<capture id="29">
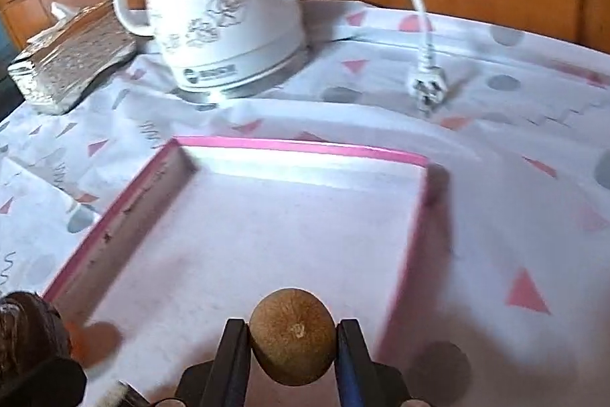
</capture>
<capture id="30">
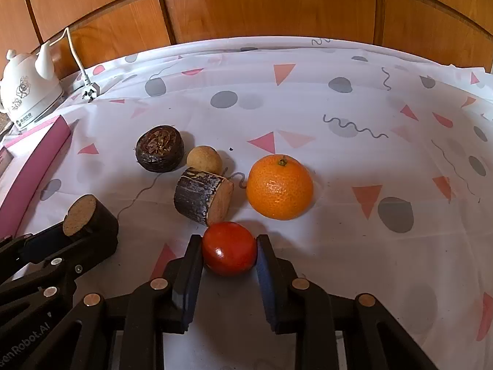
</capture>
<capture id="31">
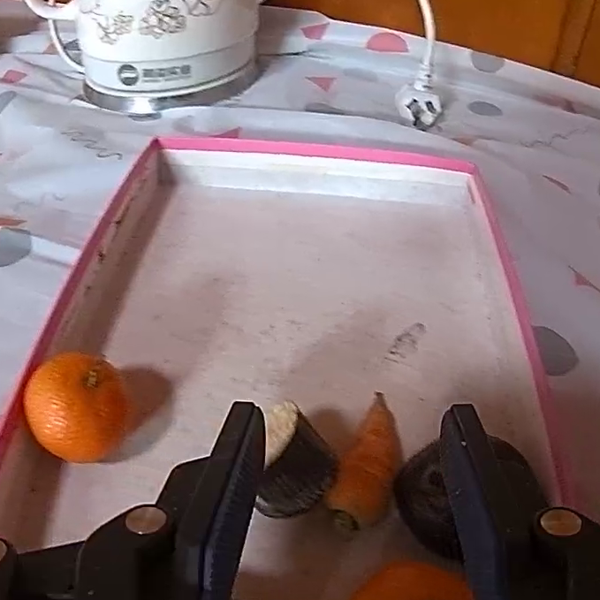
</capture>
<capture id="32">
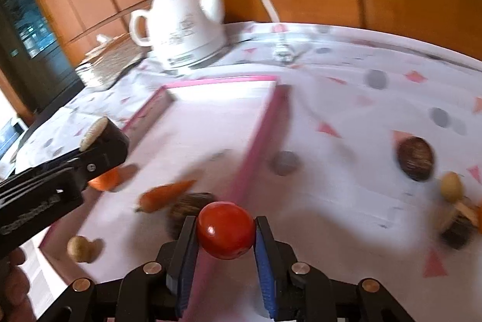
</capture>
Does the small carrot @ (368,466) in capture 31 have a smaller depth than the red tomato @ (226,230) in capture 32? no
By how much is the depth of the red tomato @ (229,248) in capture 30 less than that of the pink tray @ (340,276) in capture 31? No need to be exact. 16 centimetres
